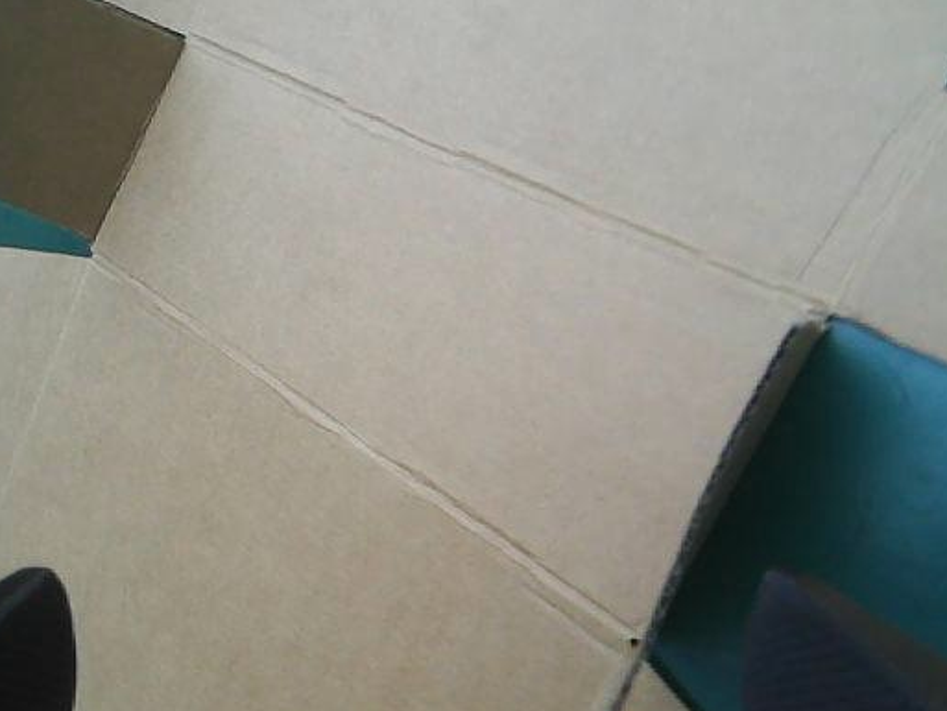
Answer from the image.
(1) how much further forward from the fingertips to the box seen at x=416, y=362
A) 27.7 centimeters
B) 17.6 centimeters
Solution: B
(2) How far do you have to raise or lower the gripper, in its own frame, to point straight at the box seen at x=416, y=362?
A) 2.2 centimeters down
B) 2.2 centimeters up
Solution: A
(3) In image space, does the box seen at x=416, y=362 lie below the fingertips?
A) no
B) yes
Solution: A
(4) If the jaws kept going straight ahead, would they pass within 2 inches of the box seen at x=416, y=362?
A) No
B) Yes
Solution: B
